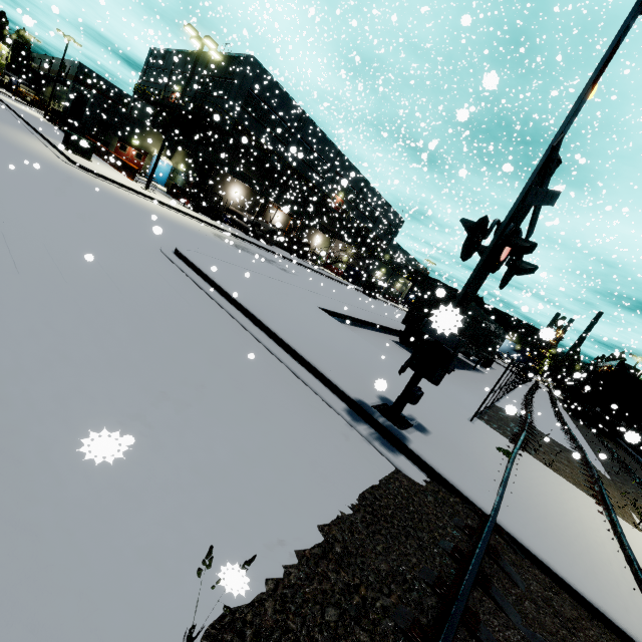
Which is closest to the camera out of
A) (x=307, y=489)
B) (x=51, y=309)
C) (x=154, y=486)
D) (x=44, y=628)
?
(x=44, y=628)

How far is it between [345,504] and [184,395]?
7.63 feet

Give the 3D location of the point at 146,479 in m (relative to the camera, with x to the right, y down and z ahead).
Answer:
(-1.47, 1.34, 2.70)

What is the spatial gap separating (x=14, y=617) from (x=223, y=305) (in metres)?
6.57

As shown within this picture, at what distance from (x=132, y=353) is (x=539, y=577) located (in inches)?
233

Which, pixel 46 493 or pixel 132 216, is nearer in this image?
pixel 46 493

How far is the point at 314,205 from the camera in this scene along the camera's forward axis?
148 ft

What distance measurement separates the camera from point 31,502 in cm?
215

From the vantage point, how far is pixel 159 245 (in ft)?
35.0

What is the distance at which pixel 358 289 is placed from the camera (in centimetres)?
4259

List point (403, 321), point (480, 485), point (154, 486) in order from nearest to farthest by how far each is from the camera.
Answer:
point (154, 486) → point (480, 485) → point (403, 321)

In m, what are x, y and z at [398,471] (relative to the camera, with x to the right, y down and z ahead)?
(1.18, 2.29, 4.88)

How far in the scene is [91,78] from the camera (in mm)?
60250

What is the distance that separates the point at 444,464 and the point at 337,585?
127 inches

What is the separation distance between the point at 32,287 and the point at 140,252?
4588mm

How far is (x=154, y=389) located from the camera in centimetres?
381

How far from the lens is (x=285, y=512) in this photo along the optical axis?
10.3 feet

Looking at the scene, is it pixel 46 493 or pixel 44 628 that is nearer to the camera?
pixel 44 628

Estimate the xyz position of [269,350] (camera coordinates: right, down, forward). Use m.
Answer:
(-1.10, 0.63, 6.80)

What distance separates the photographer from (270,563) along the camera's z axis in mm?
2578

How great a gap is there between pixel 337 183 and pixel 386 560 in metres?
48.7

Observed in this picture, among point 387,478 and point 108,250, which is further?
point 108,250

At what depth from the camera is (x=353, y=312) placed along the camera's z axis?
17766 millimetres
